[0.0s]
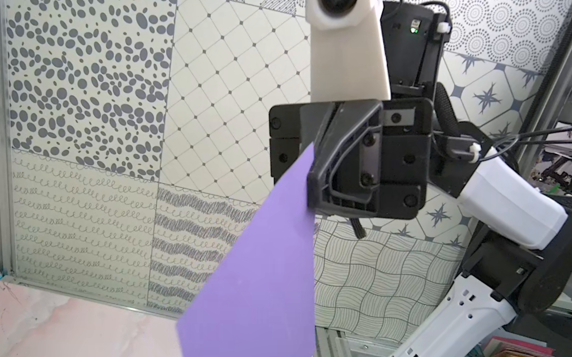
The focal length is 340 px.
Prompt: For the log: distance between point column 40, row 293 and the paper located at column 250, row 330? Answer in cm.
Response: 80.1 cm

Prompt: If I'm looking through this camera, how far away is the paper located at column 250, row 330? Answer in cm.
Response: 9.7 cm

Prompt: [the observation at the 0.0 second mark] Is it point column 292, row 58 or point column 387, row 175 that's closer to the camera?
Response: point column 387, row 175

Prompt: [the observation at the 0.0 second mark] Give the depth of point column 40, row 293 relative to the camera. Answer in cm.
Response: 67.2 cm

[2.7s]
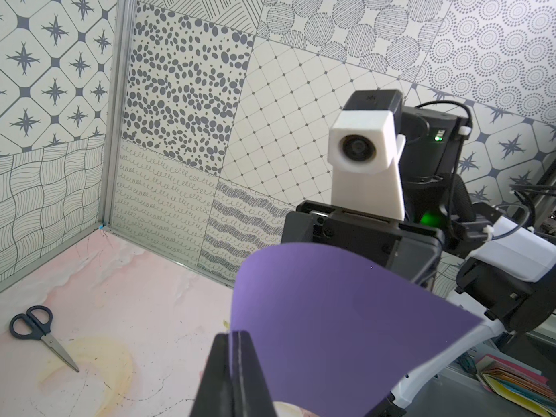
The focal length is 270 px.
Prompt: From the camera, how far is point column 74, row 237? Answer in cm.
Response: 70.1 cm

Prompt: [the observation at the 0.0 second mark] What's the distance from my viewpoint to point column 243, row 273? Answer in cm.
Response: 9.5 cm

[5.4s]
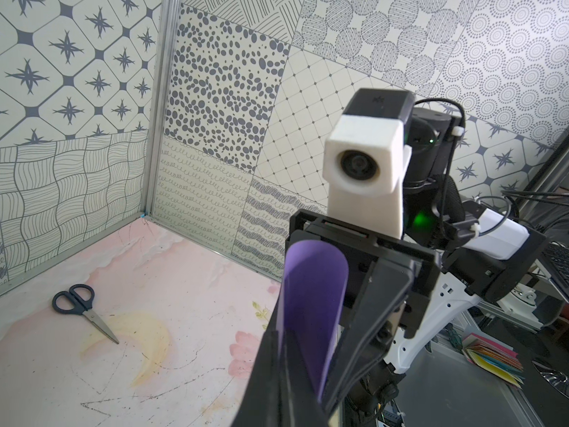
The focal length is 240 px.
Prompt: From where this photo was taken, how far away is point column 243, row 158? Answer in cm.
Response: 73.7 cm

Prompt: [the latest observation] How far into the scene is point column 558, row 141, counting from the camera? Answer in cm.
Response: 57.6 cm

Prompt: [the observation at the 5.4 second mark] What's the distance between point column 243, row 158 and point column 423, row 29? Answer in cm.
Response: 53.8 cm

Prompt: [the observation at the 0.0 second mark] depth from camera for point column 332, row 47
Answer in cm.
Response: 22.5 cm

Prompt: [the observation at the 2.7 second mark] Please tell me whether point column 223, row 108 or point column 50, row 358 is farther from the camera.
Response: point column 223, row 108

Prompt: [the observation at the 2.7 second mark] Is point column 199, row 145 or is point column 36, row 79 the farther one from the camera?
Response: point column 199, row 145

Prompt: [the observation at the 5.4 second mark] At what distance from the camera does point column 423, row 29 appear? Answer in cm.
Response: 54.3 cm

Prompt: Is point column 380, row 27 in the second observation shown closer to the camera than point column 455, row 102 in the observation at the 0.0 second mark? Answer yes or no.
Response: yes

